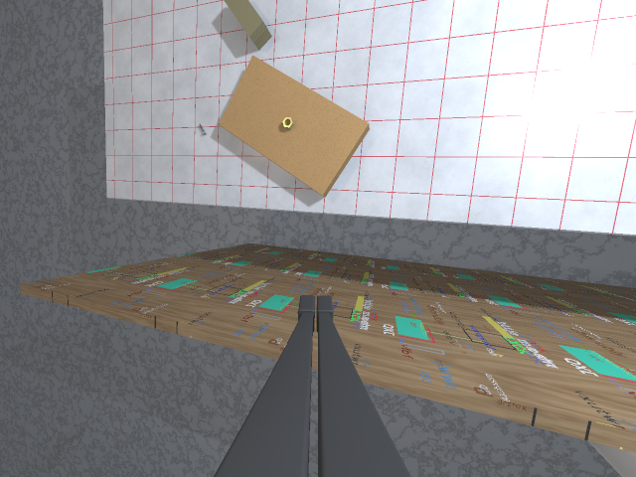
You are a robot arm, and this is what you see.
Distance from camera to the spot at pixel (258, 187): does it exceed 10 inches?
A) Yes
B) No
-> A) Yes
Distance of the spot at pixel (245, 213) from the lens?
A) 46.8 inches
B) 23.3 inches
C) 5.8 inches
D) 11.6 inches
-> A) 46.8 inches
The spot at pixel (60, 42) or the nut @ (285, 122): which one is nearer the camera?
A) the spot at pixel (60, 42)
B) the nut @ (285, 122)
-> B) the nut @ (285, 122)
